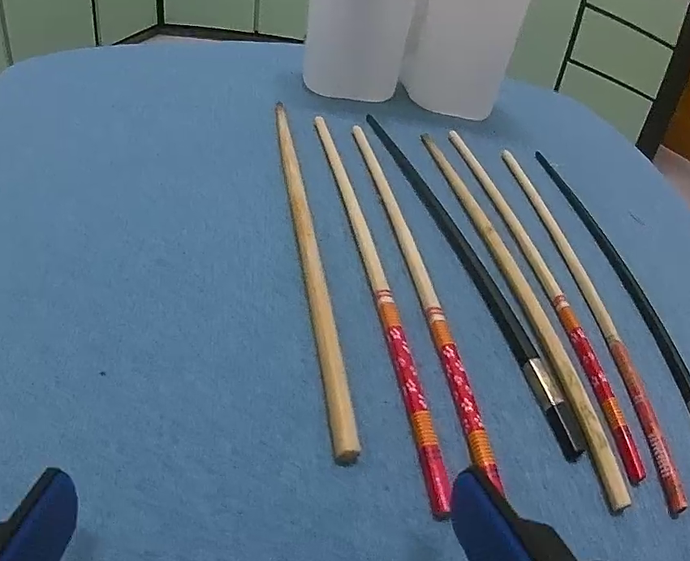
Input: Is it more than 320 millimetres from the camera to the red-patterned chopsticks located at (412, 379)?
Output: No.
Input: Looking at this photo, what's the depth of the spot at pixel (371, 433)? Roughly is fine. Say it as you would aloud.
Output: One hundred fifty-two millimetres.
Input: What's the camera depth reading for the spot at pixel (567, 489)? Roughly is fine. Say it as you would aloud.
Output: One hundred forty-seven millimetres.
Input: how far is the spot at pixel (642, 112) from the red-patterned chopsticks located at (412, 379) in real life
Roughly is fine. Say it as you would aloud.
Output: One thousand nine hundred thirty-eight millimetres.
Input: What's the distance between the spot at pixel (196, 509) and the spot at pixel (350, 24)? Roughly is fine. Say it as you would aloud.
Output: Two hundred eighty-seven millimetres.
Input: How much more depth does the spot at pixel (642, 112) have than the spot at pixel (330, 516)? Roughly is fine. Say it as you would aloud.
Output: One thousand four hundred fifty-three millimetres.
